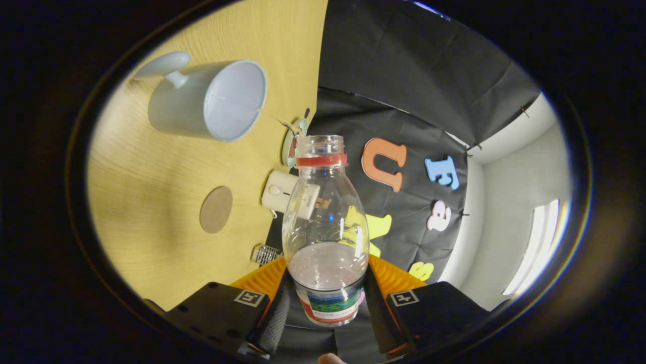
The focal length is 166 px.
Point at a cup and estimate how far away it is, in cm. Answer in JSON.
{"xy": [208, 101], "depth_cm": 8.0}
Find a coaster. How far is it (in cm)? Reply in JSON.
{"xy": [215, 208], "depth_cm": 29.5}
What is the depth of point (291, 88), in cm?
43.0
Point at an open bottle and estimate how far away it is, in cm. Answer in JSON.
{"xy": [326, 228], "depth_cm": 9.5}
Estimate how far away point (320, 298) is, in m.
0.095
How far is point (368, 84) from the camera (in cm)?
80.9
